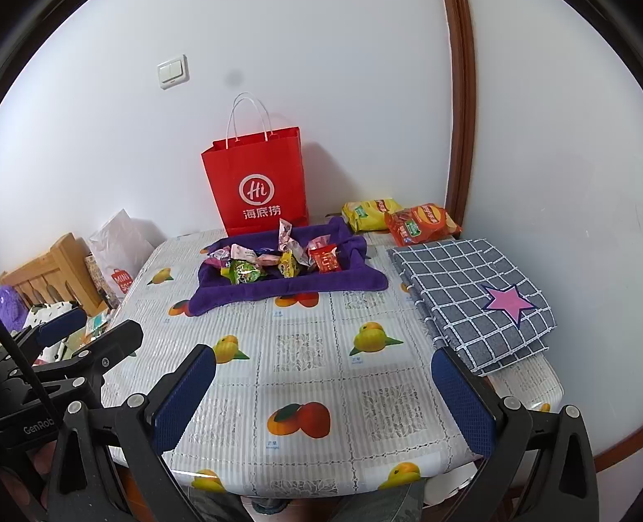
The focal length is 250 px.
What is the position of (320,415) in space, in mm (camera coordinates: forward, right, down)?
(286, -2, 200)

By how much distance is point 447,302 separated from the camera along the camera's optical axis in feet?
1.28

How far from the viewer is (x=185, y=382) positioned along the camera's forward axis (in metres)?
0.08

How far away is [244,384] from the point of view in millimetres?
327

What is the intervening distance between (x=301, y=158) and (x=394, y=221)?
27.1cm

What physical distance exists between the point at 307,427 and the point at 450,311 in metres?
0.28

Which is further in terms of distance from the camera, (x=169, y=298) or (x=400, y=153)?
(x=400, y=153)

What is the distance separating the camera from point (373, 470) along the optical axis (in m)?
0.22

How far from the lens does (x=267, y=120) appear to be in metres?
0.59

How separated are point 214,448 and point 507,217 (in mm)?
780

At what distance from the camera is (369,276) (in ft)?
1.56

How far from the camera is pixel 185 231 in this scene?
2.478ft

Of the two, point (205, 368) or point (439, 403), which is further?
point (439, 403)

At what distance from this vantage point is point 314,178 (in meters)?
0.70

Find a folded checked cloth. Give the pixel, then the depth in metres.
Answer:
[476, 299], 0.391 metres

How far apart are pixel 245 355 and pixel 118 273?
1.999ft

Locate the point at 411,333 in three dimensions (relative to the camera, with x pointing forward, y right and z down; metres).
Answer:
(0.384, 0.147, 0.118)

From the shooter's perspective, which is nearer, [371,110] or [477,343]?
[477,343]
